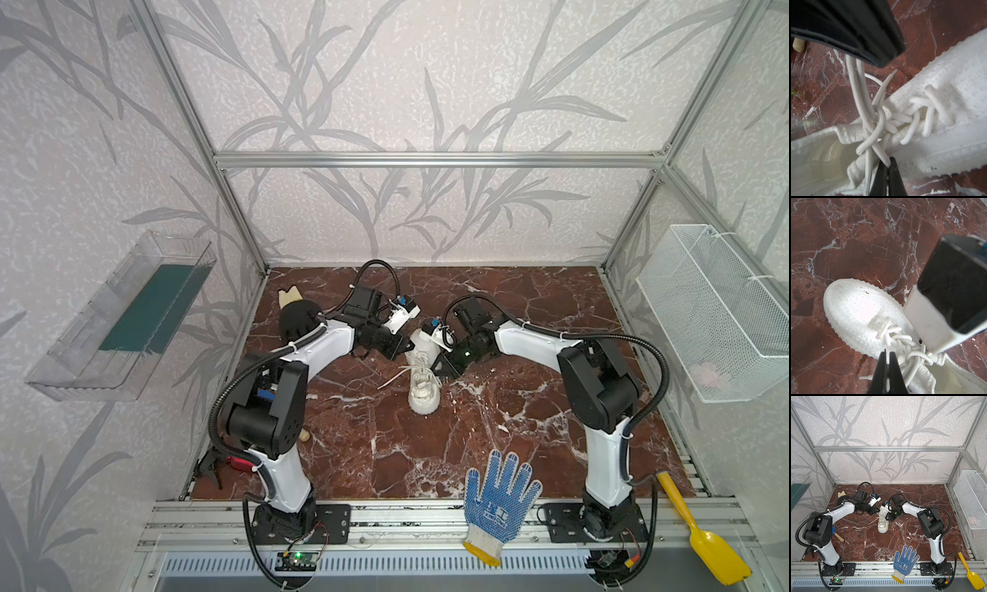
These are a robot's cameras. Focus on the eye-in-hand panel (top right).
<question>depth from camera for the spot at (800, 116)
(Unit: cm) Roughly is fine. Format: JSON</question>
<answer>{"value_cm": 25}</answer>
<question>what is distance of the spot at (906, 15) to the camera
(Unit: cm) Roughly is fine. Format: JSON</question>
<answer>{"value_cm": 16}</answer>
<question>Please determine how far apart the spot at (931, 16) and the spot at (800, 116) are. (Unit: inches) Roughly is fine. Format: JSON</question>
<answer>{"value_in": 12}</answer>
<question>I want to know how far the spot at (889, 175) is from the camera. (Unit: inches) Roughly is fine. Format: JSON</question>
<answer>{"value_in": 3}</answer>
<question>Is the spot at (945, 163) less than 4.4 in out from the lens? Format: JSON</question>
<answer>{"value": true}</answer>
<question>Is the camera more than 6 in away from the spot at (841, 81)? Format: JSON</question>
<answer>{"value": true}</answer>
